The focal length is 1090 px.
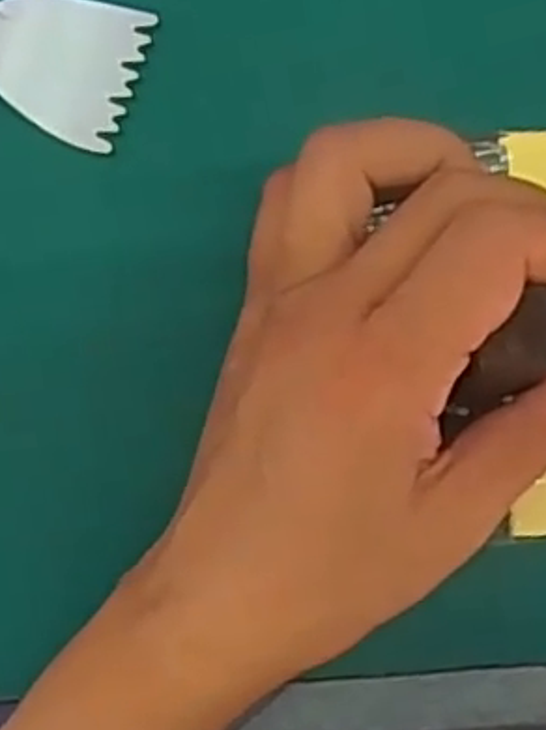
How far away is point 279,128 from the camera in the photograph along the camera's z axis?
1.008 ft

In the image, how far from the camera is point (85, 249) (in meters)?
0.297

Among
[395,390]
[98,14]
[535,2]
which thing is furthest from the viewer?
[535,2]

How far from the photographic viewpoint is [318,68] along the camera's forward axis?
1.015 feet

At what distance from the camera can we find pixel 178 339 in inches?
11.91

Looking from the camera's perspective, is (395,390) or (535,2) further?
(535,2)

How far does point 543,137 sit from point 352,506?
118 mm

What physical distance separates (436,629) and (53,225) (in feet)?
0.514

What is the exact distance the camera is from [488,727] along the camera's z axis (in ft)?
1.262

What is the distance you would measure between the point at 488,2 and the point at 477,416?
0.134m

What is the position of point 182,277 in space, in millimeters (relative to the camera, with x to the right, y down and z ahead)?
(-25, -24, 302)

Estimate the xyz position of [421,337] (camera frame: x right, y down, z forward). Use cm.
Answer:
(3.2, -0.6, 23.7)

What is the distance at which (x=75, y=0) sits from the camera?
0.291 meters

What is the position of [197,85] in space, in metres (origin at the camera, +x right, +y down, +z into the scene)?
(-0.021, -0.077, 0.297)

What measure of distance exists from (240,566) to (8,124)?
0.443ft

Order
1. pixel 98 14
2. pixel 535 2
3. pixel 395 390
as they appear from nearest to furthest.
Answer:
pixel 395 390 < pixel 98 14 < pixel 535 2

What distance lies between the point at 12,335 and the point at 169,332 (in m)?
0.043

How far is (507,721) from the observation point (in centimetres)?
38.5

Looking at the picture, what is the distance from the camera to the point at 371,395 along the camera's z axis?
23.4 cm

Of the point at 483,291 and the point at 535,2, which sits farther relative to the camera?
the point at 535,2

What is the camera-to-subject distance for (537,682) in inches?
15.20

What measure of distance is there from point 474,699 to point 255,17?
0.243 meters
